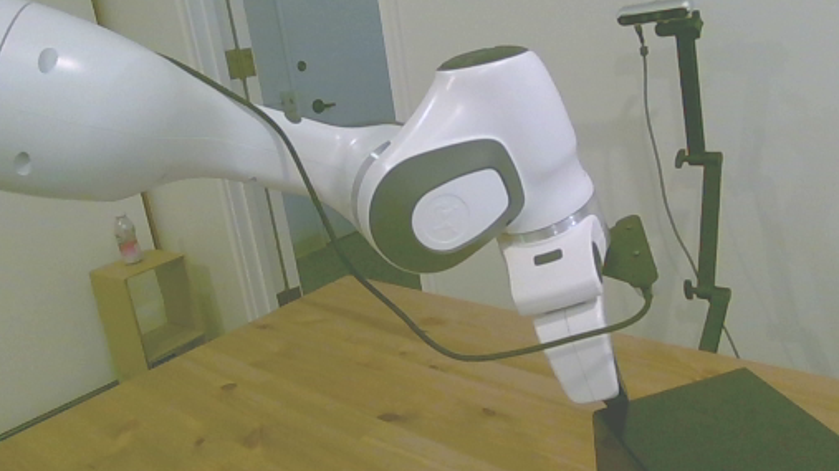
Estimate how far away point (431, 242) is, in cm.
43.4
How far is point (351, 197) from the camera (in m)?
0.475
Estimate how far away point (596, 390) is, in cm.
46.5
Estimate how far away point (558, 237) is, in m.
0.480
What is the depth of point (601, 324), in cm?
45.1
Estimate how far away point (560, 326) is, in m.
0.458
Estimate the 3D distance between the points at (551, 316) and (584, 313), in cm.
2.4
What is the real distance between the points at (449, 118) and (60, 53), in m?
0.229
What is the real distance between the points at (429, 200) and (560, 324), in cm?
13.0
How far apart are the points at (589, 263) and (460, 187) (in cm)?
10.9
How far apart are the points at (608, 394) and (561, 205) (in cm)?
13.8
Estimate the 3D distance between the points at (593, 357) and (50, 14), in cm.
39.4
